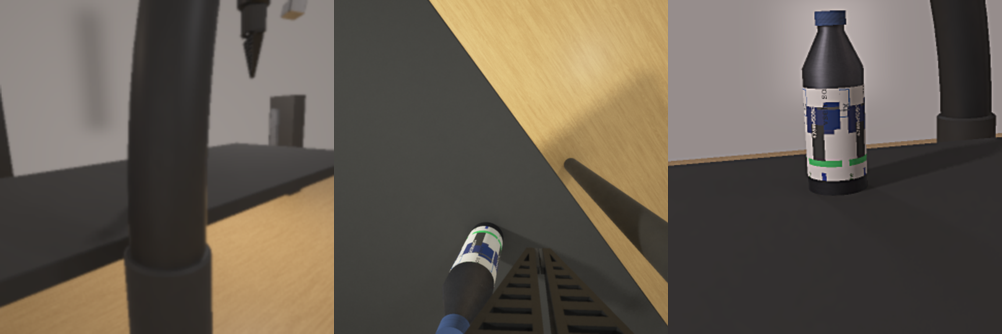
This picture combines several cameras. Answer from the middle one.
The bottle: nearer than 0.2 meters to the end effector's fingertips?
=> Yes
